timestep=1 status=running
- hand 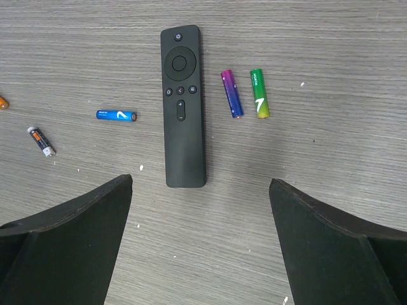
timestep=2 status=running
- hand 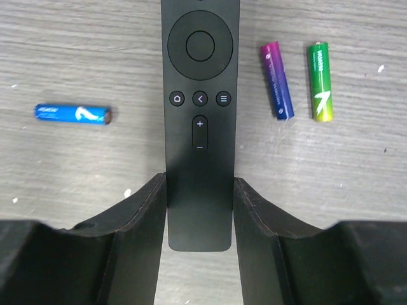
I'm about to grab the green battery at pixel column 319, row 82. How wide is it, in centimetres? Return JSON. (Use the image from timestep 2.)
{"estimate_cm": 1.1}
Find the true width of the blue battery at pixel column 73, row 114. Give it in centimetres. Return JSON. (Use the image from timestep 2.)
{"estimate_cm": 1.1}
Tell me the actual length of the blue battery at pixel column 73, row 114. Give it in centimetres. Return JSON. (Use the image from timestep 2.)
{"estimate_cm": 4.4}
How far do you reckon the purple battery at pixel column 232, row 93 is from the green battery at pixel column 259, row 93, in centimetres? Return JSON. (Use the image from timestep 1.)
{"estimate_cm": 2.3}
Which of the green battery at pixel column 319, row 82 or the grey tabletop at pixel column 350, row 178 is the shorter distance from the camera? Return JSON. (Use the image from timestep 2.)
{"estimate": "green battery"}
